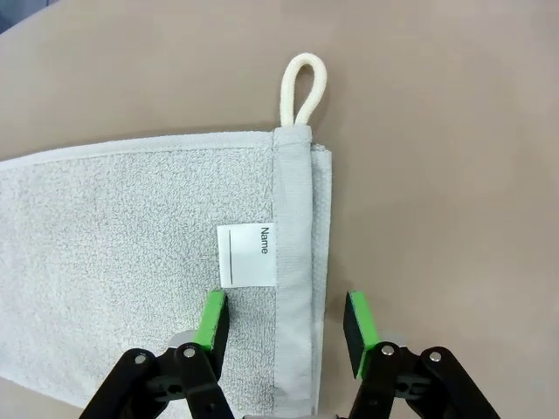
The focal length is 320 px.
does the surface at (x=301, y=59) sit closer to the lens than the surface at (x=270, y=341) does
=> Yep
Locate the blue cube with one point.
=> I don't see any blue cube in this image.
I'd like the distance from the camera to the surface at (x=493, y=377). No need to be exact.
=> The depth at the surface at (x=493, y=377) is 16 centimetres.
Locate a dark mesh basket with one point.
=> I can't tell, because I don't see any dark mesh basket.
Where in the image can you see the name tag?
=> (x=246, y=255)
